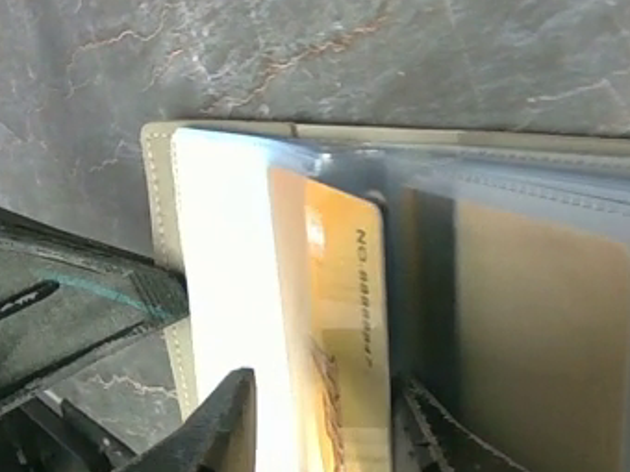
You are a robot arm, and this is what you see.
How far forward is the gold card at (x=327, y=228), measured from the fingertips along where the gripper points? 1.6 centimeters
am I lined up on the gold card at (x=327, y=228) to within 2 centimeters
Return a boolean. false
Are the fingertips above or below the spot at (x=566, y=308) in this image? below
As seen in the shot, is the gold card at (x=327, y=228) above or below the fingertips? above
